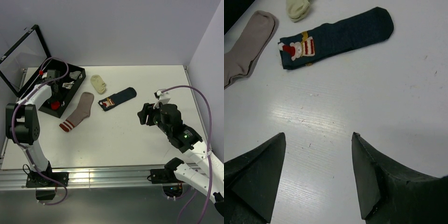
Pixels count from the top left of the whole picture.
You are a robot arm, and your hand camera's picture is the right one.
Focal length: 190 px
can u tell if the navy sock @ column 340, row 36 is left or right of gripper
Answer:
right
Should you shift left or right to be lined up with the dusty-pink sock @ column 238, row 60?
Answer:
left
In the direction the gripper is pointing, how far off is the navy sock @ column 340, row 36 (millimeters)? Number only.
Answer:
304
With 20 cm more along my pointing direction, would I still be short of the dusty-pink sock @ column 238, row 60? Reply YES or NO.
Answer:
YES
